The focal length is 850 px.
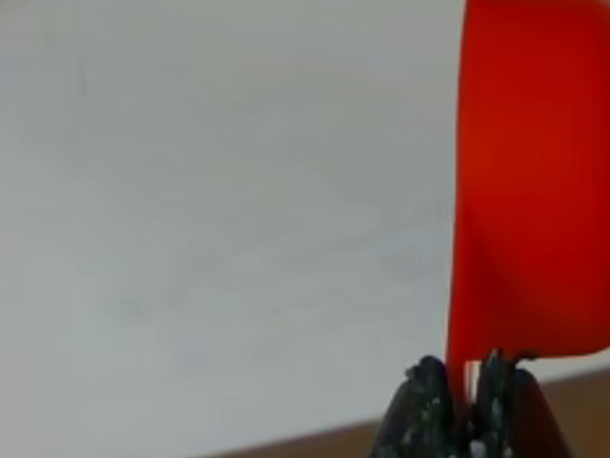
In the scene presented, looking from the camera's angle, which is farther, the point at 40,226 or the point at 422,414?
the point at 40,226

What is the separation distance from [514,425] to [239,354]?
535 mm

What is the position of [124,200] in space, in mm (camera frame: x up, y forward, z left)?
(19, 554, 109)

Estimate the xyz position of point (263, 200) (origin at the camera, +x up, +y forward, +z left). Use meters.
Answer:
(0.018, 0.523, 0.023)

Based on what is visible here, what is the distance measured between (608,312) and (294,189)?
418 millimetres

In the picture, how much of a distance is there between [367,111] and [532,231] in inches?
14.85

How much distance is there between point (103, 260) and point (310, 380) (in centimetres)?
15.9

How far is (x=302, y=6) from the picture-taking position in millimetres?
443

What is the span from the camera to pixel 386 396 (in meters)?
0.59

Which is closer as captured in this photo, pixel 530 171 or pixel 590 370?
pixel 530 171

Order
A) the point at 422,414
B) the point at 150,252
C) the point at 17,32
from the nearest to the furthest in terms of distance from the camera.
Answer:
the point at 422,414
the point at 17,32
the point at 150,252

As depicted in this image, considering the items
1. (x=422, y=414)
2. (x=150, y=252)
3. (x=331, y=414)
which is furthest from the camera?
(x=331, y=414)

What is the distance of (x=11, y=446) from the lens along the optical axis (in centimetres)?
74.1

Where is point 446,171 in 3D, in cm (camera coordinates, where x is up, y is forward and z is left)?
(3.3, 47.5, -8.1)

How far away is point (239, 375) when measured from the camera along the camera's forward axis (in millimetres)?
619

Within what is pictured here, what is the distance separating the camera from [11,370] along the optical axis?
683 mm

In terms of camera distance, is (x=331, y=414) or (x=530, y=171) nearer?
(x=530, y=171)

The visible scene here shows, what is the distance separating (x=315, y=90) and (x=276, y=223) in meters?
0.10

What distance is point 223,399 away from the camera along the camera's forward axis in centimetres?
63.7

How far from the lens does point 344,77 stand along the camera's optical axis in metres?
0.46

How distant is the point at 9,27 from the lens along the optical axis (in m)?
0.50

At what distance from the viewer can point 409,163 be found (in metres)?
0.48

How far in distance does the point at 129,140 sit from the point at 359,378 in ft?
0.71
